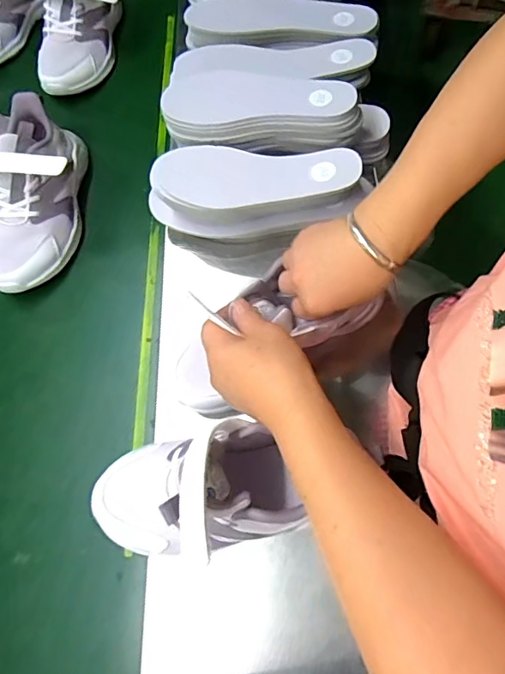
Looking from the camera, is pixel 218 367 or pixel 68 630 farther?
pixel 68 630

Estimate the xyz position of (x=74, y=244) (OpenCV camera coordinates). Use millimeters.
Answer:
(-196, -108, 541)

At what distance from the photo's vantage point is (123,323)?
52.2 centimetres

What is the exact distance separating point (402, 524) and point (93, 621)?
0.297 meters

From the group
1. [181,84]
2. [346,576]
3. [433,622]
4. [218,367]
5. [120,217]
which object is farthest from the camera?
[120,217]

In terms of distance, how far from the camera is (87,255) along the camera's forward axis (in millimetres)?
544

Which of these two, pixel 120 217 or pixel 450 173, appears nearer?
pixel 450 173

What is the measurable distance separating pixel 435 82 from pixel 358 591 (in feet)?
5.399

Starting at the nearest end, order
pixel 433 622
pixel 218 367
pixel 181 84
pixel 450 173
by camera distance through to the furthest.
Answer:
pixel 433 622, pixel 450 173, pixel 218 367, pixel 181 84

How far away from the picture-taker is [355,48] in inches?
20.15

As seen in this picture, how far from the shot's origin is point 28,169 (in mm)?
467

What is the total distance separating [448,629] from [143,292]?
40.0 centimetres

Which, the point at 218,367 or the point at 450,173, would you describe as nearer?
the point at 450,173

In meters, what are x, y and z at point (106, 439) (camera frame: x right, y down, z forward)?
(-0.133, 0.088, 0.493)

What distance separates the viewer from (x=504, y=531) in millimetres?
240

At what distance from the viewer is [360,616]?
0.838ft

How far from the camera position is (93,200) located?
22.06 inches

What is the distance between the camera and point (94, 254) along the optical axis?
0.543m

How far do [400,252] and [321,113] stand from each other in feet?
0.613

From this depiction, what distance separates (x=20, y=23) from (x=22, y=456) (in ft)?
1.935

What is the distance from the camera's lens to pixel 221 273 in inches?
22.45

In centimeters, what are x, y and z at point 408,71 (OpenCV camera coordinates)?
(53.3, -90.8, 144.4)

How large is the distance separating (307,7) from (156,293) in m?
0.412
